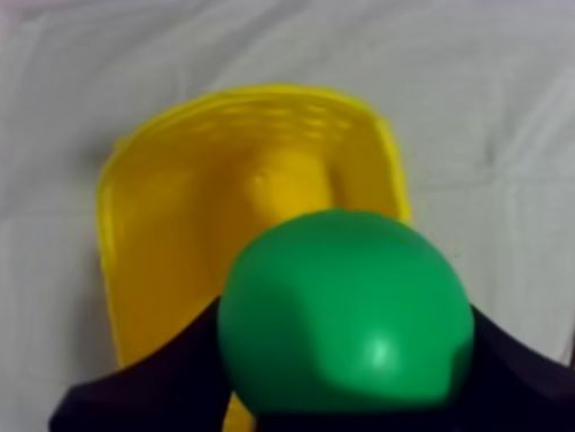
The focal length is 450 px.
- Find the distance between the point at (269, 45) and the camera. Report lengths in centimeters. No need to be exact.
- About 39 cm.
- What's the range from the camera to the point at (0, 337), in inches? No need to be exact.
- About 16 in.
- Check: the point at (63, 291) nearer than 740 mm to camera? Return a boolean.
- True
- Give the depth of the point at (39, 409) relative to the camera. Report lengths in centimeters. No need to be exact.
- About 39 cm.
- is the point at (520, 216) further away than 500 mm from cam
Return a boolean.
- False
